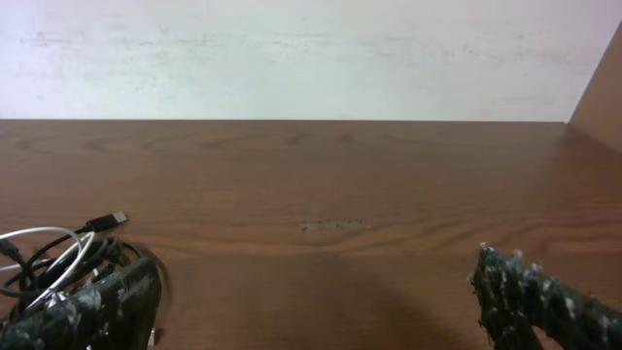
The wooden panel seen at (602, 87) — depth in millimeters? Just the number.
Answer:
560
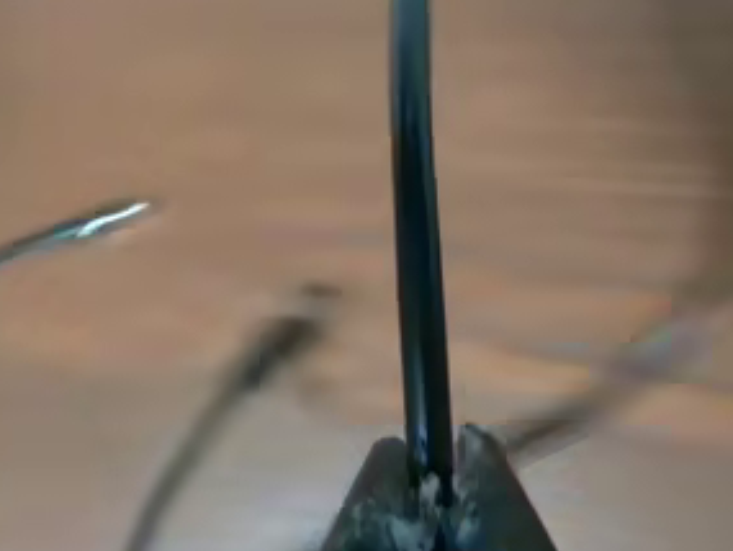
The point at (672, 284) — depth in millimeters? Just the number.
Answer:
257
